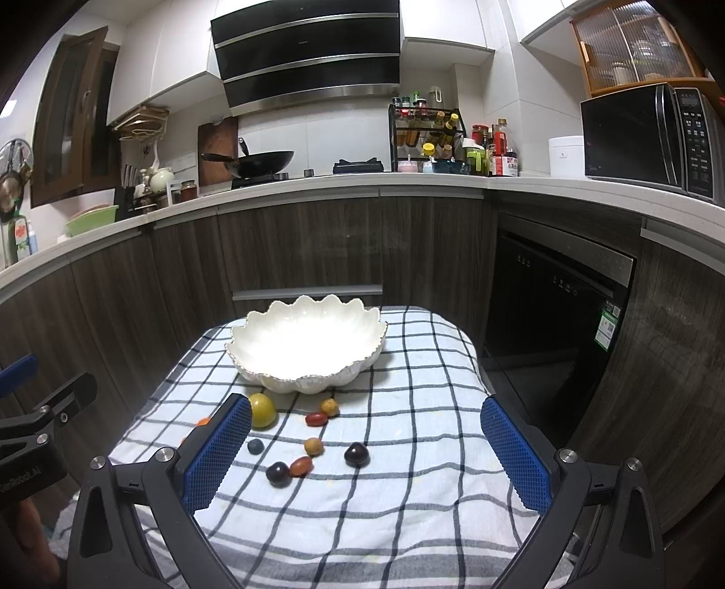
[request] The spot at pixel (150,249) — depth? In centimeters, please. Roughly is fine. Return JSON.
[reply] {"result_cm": 91}
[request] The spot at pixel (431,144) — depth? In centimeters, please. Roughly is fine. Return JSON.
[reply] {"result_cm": 103}
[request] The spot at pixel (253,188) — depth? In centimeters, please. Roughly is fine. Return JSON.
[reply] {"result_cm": 81}
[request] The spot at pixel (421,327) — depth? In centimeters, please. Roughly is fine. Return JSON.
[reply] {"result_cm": 58}
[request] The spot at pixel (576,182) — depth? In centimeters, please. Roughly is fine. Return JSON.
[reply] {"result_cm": 37}
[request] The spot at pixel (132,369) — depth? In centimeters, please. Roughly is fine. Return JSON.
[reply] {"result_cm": 79}
